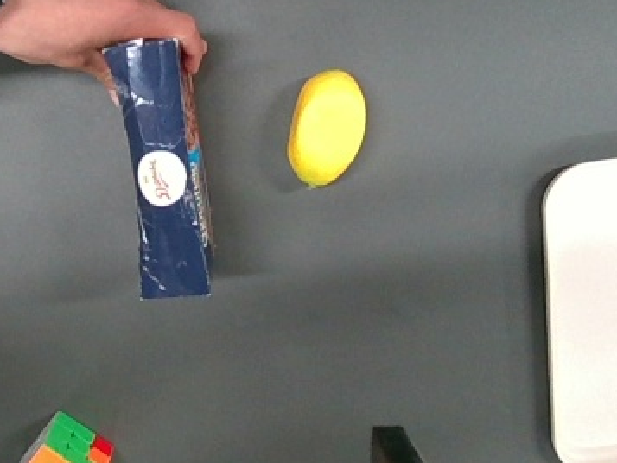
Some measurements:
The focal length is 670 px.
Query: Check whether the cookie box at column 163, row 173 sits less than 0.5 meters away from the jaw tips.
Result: Yes.
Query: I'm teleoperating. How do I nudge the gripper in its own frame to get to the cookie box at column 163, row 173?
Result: Left: 0.022 meters, up: 0.034 meters, forward: 0.272 meters.
